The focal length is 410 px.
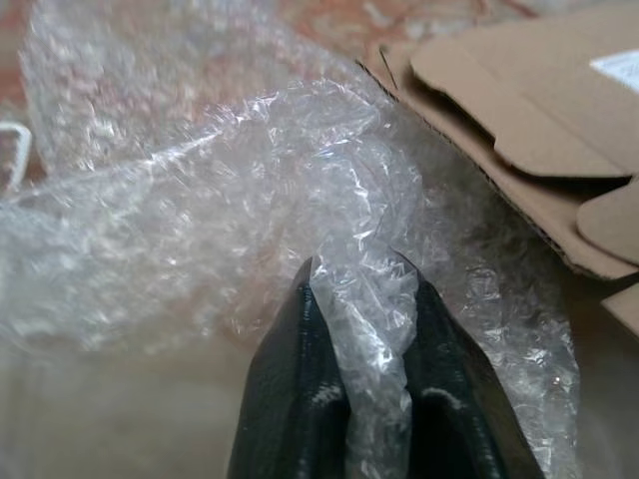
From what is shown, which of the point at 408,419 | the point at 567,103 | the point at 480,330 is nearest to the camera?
the point at 408,419

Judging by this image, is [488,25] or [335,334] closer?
[335,334]

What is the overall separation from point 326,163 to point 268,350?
0.06 meters

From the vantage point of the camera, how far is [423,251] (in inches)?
4.16

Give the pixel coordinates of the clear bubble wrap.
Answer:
(251, 221)

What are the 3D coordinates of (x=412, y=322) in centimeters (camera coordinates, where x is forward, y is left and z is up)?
(6.6, -1.5, -1.4)

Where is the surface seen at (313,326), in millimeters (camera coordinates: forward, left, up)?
(63, 1, -14)

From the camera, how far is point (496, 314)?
3.99 inches

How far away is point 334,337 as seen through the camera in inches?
2.54

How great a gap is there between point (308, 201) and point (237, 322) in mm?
34

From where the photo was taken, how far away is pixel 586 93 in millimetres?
157

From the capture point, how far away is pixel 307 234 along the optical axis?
97 mm

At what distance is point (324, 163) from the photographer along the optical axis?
107mm

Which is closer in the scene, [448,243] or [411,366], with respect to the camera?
[411,366]

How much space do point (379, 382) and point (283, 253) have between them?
0.157ft

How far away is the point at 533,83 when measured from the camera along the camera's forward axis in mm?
160

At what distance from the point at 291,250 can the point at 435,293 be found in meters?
0.04

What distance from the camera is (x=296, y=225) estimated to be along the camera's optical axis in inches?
3.97
